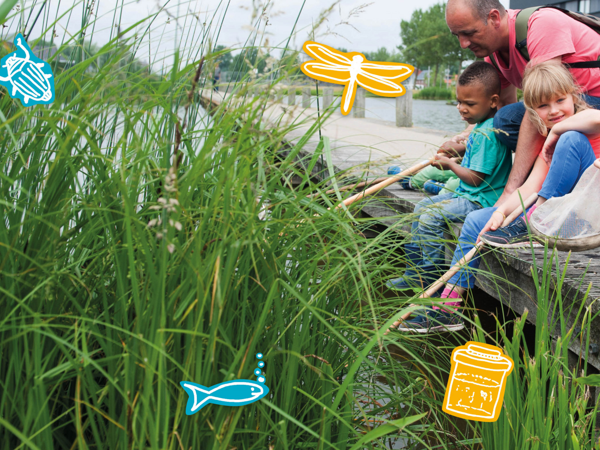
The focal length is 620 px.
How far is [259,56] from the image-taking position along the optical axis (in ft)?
3.95

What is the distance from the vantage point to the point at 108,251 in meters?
1.10

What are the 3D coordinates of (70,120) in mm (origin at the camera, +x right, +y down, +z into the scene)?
(-384, -176, 1078)

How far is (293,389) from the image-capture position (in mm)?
1147

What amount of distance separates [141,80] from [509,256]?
1576mm

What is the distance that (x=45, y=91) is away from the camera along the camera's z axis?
1.07 metres

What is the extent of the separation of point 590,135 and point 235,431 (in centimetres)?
206

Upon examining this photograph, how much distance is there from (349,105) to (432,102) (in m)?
36.9

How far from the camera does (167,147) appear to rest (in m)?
1.20

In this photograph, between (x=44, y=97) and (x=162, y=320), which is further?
(x=44, y=97)

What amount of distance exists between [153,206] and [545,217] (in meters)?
1.76

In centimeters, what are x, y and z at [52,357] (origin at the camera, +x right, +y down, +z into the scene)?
(-39, 21, 102)

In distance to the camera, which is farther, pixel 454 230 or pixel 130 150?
pixel 454 230

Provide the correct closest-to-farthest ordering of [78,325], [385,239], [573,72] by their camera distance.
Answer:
[78,325] < [385,239] < [573,72]

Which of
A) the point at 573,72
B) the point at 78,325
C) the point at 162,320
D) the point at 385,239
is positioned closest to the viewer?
the point at 162,320

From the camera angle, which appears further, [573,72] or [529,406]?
[573,72]

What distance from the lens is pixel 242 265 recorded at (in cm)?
104

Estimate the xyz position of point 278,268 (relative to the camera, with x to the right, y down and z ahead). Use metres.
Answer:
(-0.04, 0.08, 1.11)

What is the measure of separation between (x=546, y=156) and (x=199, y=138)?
185 cm

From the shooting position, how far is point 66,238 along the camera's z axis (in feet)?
3.48

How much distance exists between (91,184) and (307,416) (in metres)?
0.62

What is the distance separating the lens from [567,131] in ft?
7.96

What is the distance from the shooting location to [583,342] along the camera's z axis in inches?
78.0
